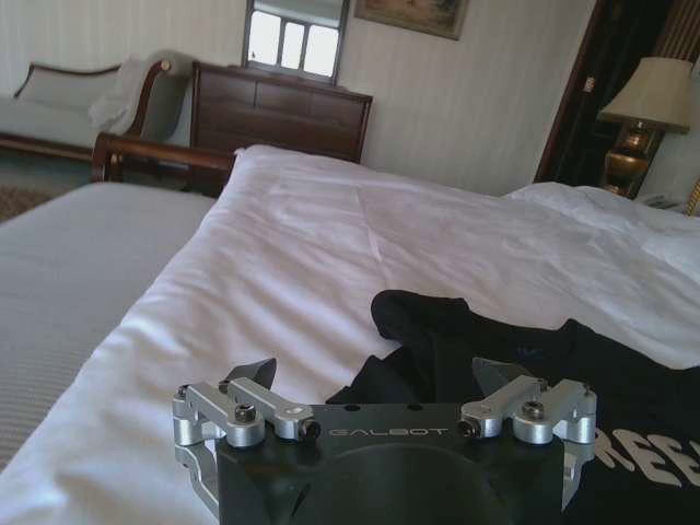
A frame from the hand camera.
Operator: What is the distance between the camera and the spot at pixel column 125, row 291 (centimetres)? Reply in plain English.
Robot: It's roughly 78.6cm from the lens.
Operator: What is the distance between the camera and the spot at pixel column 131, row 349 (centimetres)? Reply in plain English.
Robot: It's roughly 38.1cm from the lens.
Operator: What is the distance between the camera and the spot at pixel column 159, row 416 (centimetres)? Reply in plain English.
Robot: It's roughly 30.6cm from the lens.
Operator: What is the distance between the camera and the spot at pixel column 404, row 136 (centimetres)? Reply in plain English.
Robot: It's roughly 341.2cm from the lens.
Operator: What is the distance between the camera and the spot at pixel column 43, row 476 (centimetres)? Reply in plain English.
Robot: It's roughly 25.3cm from the lens.
